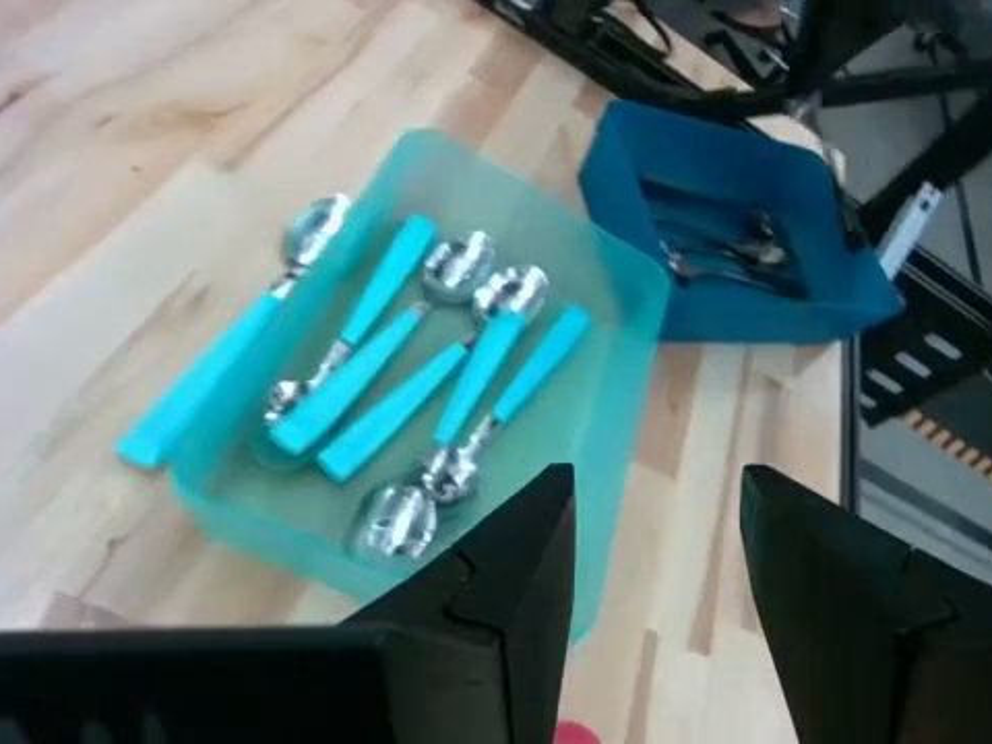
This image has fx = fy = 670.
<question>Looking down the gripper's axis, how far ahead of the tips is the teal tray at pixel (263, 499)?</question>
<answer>18.0 centimeters</answer>
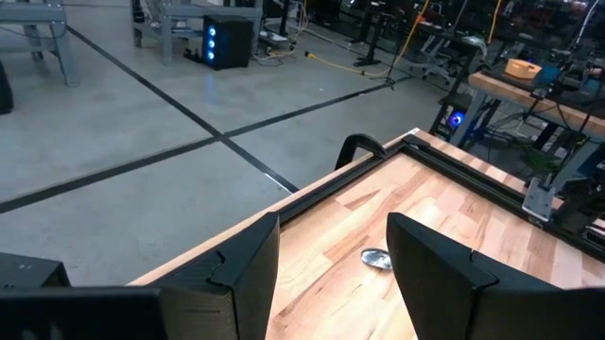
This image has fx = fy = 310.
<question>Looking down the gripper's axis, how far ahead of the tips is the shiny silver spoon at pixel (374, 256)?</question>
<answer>29.2 centimeters</answer>
